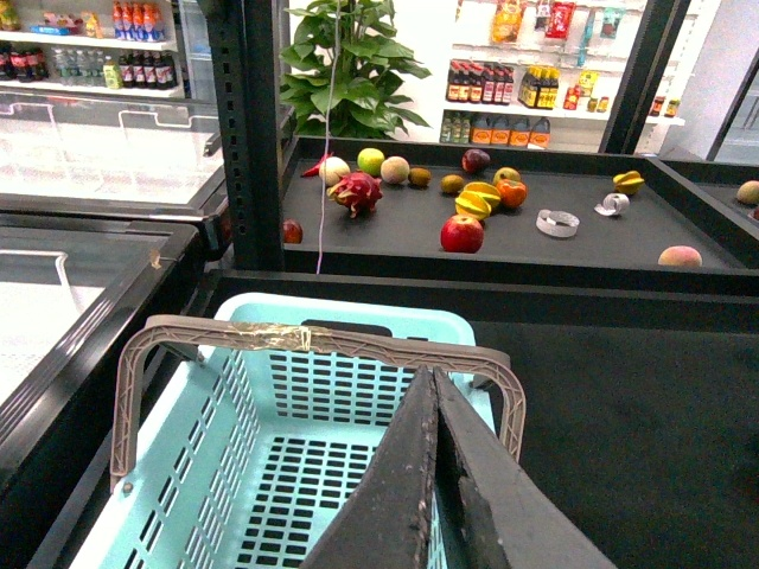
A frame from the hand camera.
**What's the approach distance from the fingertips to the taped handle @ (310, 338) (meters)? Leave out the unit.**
0.181

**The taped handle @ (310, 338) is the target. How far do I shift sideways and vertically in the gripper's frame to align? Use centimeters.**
5.7 to the left, 12.1 down

